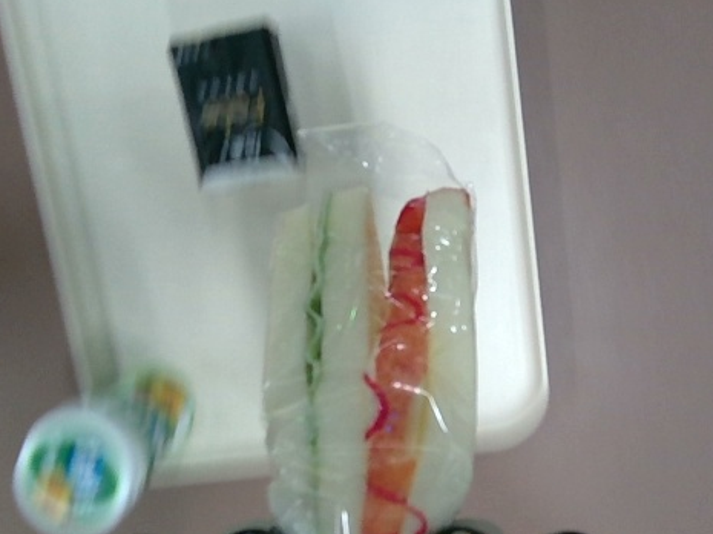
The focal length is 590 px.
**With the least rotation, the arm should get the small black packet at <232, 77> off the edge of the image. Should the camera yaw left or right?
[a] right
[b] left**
[a]

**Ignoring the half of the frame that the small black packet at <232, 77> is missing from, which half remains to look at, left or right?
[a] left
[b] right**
[a]

